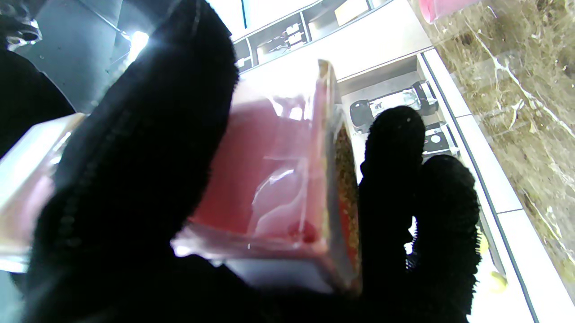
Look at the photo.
> How far away from the viewer does the surface at (369, 112) sit?
a: 150.5 cm
b: 70.1 cm
b
> Work out how far the surface at (31, 19) is from the camera's viewpoint.
a: 14.6 cm
b: 21.1 cm
a
> The surface at (364, 22) — depth?
a: 151.1 cm
b: 86.1 cm
b
> How far away from the viewer does the surface at (444, 74) sit?
a: 68.3 cm
b: 121.0 cm
a
